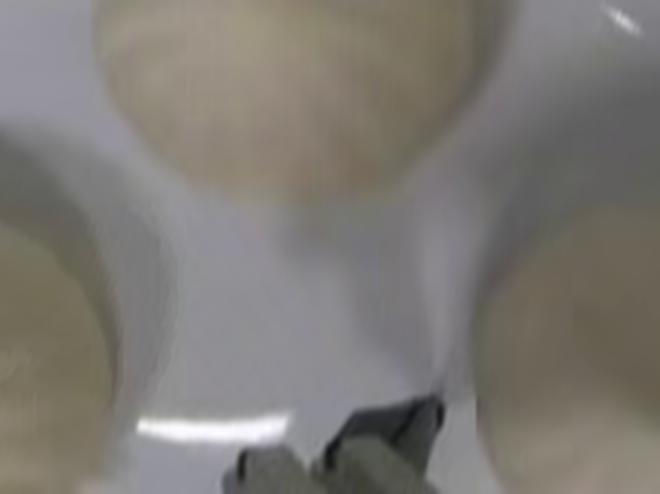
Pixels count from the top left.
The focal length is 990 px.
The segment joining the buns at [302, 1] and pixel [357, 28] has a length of 12 millimeters.
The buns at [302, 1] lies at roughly 213 millimeters from the camera.
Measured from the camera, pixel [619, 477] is 216 millimeters away.
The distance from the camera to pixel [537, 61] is 227 millimeters.
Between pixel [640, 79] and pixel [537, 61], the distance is 25 millimeters.
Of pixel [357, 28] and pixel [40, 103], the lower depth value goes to pixel [357, 28].
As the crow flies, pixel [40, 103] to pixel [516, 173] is 111 millimeters.
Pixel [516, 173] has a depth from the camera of 232 millimeters.
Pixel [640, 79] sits 222 millimeters from the camera.
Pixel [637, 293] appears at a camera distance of 220 millimeters.
